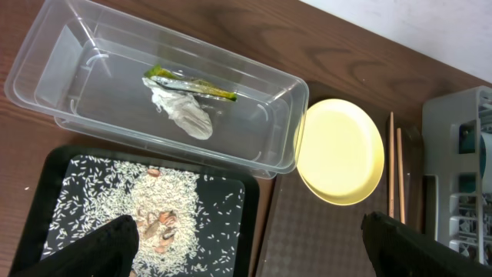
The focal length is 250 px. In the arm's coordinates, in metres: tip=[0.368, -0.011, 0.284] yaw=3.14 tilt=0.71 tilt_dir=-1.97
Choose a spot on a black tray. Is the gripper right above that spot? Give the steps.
Black tray: pixel (34, 234)
Going straight down, the gripper lands at: (184, 197)
Gap right in the image: about -0.176 m
Gap up in the image: about -0.042 m
Image right, in the arm's axes = (cos(yaw), sin(yaw)) = (cos(3.14), sin(3.14)) = (-1.000, 0.002)
Image up, in the arm's axes = (-sin(yaw), cos(yaw)) = (-0.002, -1.000)
Move = gap right * image right + gap up * image up = -0.176 * (-1.000, 0.002) + (-0.042) * (-0.002, -1.000) = (0.176, 0.042) m
Target = tip + move = (0.368, -0.011) + (0.176, 0.042) = (0.544, 0.031) m
Distance to move = sqrt(0.176^2 + 0.042^2) = 0.181 m
Lined up (within 0.02 m)? 0.181 >= 0.02, so no
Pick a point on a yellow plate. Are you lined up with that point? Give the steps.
Yellow plate: pixel (340, 162)
Going straight down, the gripper lands at: (184, 197)
Gap right in the image: about 0.271 m
Gap up in the image: about 0.059 m
Image right, in the arm's axes = (cos(yaw), sin(yaw)) = (cos(3.14), sin(3.14)) = (-1.000, 0.002)
Image up, in the arm's axes = (-sin(yaw), cos(yaw)) = (-0.002, -1.000)
Move = gap right * image right + gap up * image up = 0.271 * (-1.000, 0.002) + 0.059 * (-0.002, -1.000) = (-0.271, -0.058) m
Target = tip + move = (0.368, -0.011) + (-0.271, -0.058) = (0.097, -0.069) m
Distance to move = sqrt((-0.271)^2 + (-0.058)^2) = 0.277 m
Lined up (within 0.02 m)? 0.277 >= 0.02, so no
